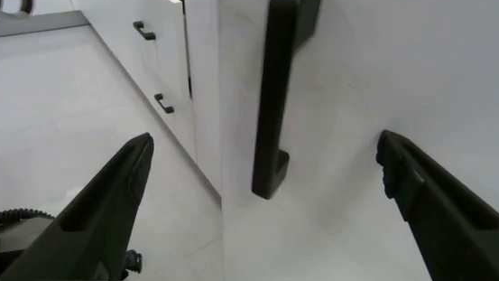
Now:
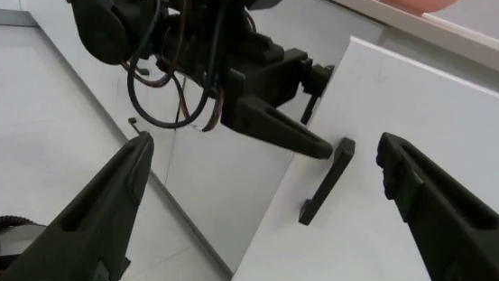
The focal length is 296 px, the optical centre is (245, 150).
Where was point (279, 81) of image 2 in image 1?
out of view
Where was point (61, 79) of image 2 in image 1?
[108, 68]
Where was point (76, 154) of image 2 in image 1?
[116, 140]
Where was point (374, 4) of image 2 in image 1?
out of view
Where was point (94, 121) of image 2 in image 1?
[135, 105]
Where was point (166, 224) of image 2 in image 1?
[203, 208]
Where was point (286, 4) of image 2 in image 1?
out of view
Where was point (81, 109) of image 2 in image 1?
[124, 95]
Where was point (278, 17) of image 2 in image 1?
out of view
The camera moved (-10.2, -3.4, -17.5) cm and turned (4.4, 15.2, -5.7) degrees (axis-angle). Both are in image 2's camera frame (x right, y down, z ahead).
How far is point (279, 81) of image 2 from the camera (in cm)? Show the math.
Same point in image 1: out of view, so can't triangulate
Estimated depth ≈ 25.5 cm
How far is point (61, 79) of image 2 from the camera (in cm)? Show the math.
Same point in image 1: (108, 68)
Lens distortion: small
Without the rotation = (108, 68) rotated by (-4.4, -15.2, 5.7) degrees = (11, 60)
Parallax in x = 11 - 61 = -50 px
Pixels from centre = 11 - 245 = -234 px
Depth = (focal length · move right - pixels from centre · move ahead) / parallax = (296 · (-10.2) - (-234) · (-17.5)) / (-50) = (-3019.2 - 4095) / (-50) = -7114.2 / (-50) = 142.3 cm
